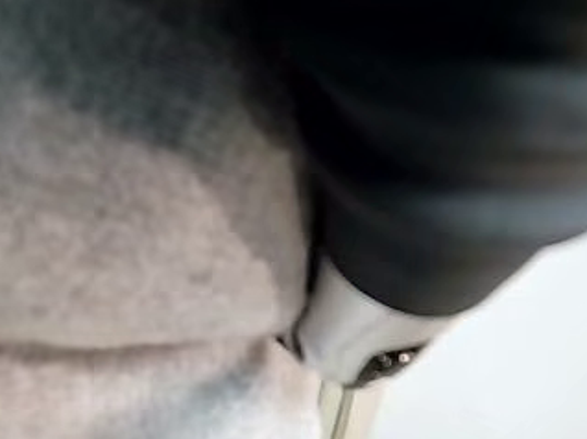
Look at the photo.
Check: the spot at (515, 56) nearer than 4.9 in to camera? yes
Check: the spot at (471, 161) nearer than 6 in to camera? yes
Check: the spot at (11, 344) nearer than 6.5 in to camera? yes
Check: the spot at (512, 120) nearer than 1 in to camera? no
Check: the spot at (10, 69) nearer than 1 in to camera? no
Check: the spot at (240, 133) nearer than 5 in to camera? yes
